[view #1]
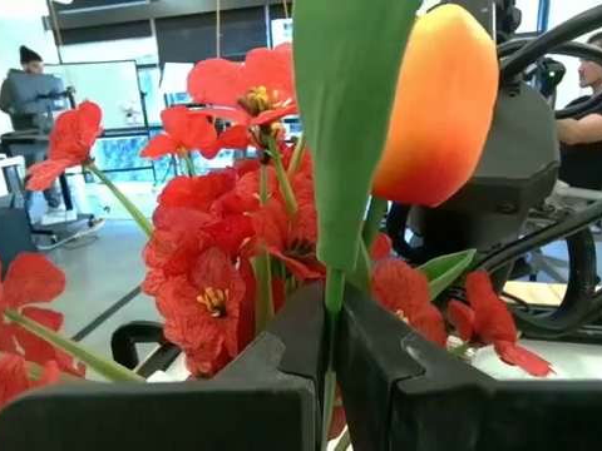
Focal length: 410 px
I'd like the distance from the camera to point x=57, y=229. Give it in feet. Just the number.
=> 10
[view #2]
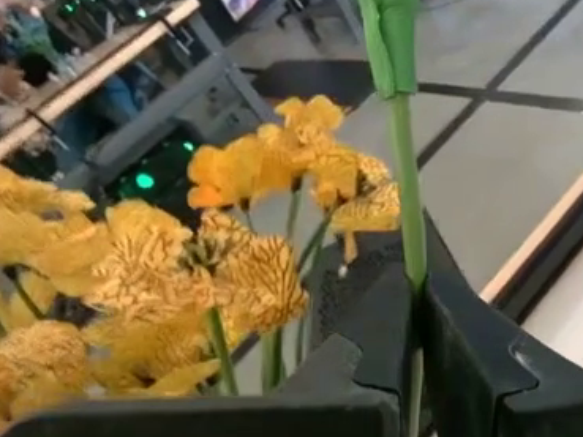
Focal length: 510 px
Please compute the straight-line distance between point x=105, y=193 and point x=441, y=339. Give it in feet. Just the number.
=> 8
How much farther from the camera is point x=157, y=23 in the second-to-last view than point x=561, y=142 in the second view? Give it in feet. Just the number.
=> 7
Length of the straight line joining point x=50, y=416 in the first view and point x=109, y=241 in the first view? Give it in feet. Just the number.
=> 11
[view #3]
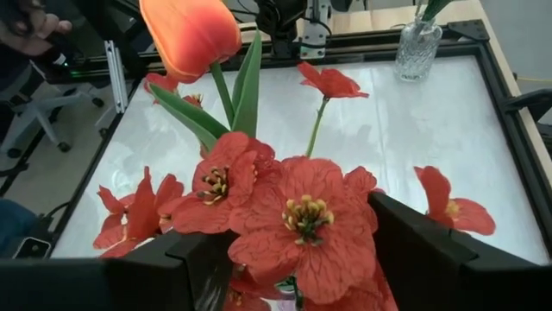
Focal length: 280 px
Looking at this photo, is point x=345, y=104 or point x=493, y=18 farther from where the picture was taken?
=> point x=493, y=18
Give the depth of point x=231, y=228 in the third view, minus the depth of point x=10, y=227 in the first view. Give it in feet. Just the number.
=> -9
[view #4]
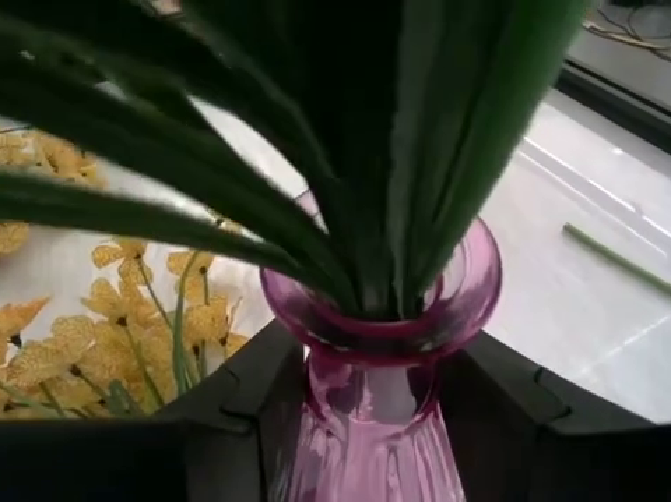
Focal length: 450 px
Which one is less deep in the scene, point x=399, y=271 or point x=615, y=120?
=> point x=399, y=271
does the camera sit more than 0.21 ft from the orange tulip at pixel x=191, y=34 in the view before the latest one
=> yes
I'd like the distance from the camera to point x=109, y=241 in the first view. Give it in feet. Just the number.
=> 10
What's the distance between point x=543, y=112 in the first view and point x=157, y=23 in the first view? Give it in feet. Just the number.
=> 14
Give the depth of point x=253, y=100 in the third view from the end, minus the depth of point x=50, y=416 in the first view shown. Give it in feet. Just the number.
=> 9
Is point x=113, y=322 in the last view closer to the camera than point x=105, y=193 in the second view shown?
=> yes
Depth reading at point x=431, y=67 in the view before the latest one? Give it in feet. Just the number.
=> 2
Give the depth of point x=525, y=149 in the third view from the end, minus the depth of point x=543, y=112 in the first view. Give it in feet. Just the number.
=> 5
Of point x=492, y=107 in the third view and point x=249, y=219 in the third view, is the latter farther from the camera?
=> no
